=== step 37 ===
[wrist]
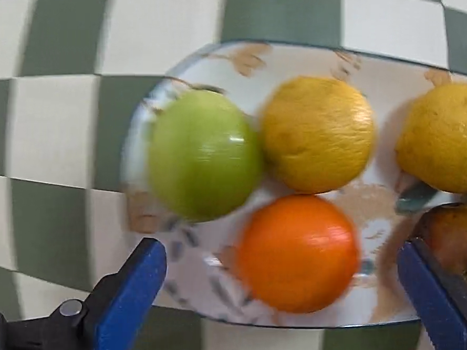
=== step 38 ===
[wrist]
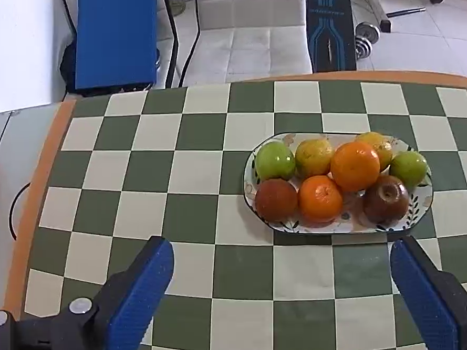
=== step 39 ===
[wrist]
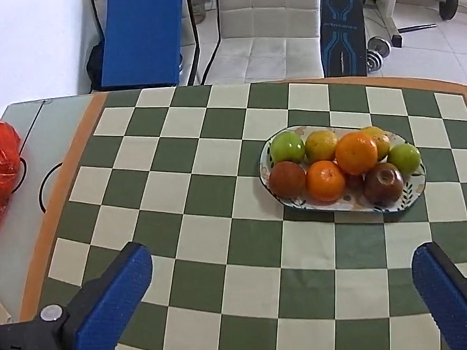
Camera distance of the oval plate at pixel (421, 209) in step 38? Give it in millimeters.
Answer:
The oval plate at pixel (421, 209) in step 38 has a depth from the camera of 419 millimeters.
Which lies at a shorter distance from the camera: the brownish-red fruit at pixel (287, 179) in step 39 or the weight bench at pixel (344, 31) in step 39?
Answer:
Of the weight bench at pixel (344, 31) in step 39 and the brownish-red fruit at pixel (287, 179) in step 39, the one nearer the lens is the brownish-red fruit.
